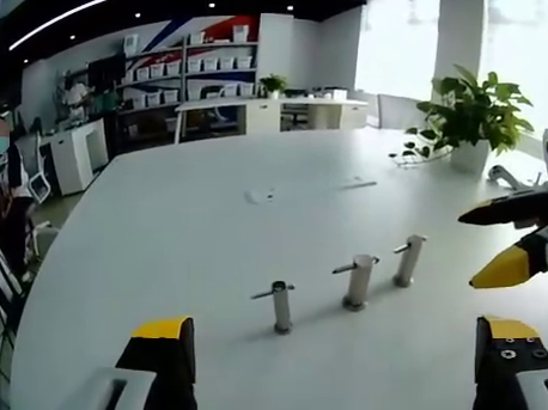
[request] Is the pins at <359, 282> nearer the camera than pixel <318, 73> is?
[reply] yes
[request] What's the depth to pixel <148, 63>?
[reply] 4.324 metres
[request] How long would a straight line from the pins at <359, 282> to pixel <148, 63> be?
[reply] 5.845 metres
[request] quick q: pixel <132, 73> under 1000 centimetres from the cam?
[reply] yes
